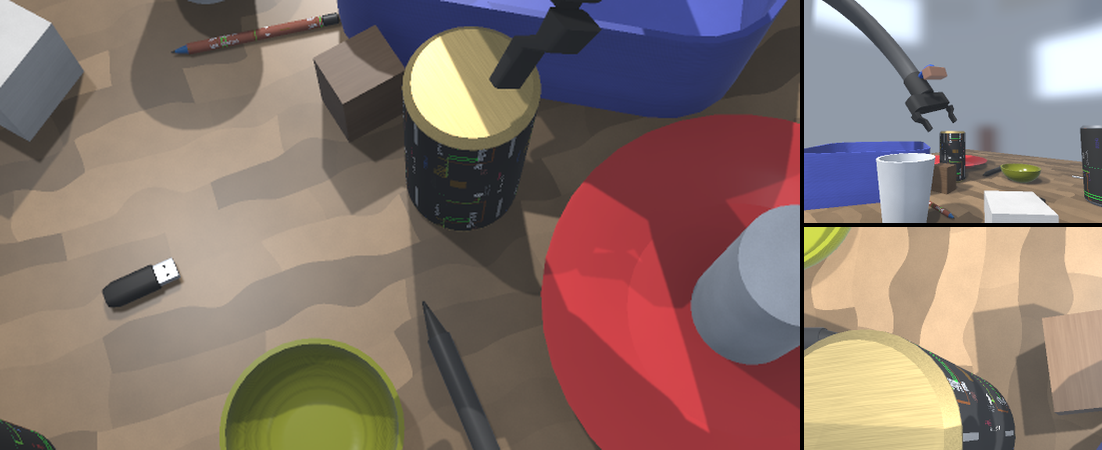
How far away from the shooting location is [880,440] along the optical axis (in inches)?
5.06

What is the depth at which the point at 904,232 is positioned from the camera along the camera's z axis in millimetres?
279

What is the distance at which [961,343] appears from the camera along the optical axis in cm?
25.6

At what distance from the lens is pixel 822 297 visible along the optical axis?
0.286 metres

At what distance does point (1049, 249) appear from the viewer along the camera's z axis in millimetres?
252

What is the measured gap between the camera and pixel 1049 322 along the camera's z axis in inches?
7.60

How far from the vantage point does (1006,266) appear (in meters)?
0.257

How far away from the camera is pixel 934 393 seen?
0.127 meters

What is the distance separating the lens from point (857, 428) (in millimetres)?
131
